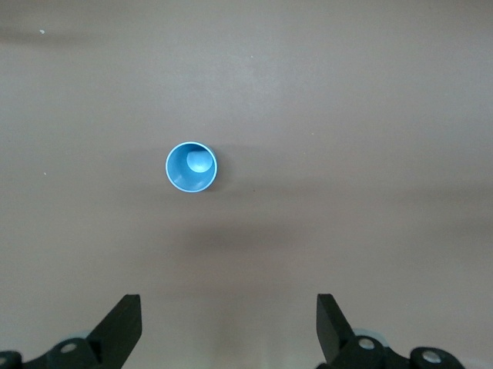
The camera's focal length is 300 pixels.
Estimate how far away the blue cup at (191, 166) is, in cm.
53.4
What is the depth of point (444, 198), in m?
0.59
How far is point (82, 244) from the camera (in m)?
0.58
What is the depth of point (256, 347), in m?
0.65
